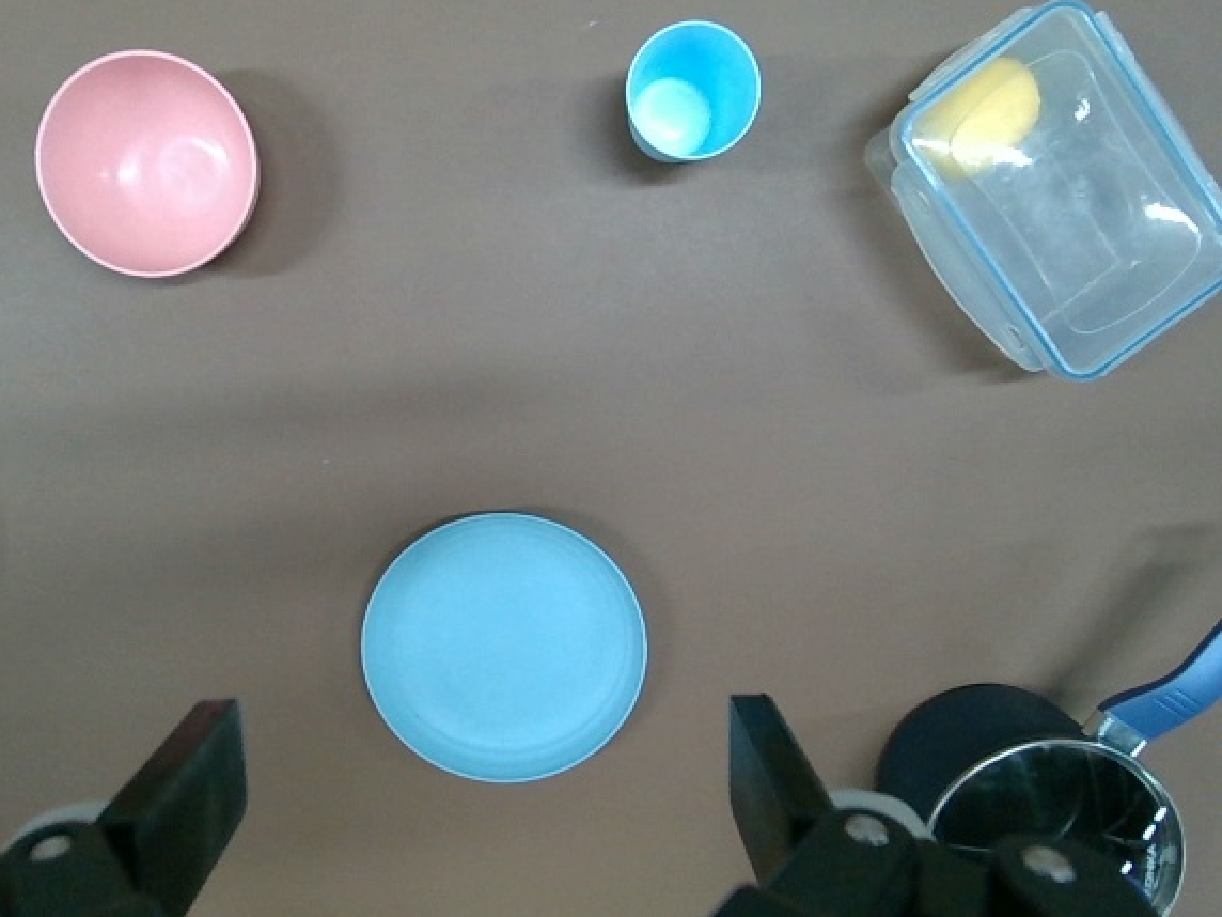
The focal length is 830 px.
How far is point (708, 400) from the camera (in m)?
0.581
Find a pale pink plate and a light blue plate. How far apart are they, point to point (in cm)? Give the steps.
Pale pink plate: at (146, 157), depth ≈ 54.7 cm
Light blue plate: at (503, 627), depth ≈ 59.9 cm
Difference across the image ≈ 40.2 cm
Depth difference = 59.9 − 54.7 = 5.2 cm
Total distance = √(difference across the image² + depth difference²) = √(40.2² + 5.2²) = 40.5 cm
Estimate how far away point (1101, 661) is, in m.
0.603
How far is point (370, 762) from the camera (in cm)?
61.7
